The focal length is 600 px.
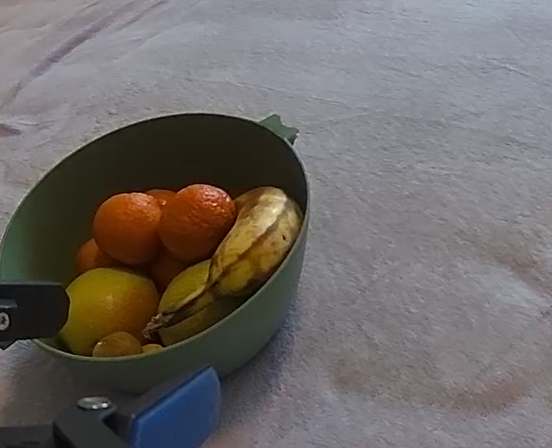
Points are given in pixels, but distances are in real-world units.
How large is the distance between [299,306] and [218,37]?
0.426m

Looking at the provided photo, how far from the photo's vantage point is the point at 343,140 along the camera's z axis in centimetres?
47.8

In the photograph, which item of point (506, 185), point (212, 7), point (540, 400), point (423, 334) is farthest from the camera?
point (212, 7)

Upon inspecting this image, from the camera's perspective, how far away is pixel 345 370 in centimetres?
32.3

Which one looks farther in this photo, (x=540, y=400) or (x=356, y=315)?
(x=356, y=315)

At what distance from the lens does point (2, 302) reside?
170 mm

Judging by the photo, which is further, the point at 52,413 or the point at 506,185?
the point at 506,185

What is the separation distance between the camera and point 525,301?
326 mm

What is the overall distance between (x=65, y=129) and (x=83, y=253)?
246mm

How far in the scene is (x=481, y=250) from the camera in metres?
0.363

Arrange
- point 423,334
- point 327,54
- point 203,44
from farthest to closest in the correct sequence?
1. point 203,44
2. point 327,54
3. point 423,334

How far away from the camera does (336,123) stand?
19.76 inches

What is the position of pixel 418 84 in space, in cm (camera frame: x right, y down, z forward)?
(12.6, -12.7, 52.7)

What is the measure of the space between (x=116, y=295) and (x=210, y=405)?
221mm

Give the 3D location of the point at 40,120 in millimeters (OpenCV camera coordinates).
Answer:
(-258, -109, 612)

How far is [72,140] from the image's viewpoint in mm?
562

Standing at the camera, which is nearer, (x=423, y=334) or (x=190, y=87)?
(x=423, y=334)

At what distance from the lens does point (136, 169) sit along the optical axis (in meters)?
0.414

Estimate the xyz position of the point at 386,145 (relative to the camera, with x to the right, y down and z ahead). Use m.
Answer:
(0.085, -0.061, 0.463)

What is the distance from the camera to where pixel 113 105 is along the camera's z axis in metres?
0.599

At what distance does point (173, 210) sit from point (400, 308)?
142 mm

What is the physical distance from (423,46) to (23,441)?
0.573 meters

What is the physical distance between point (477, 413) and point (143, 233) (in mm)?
211
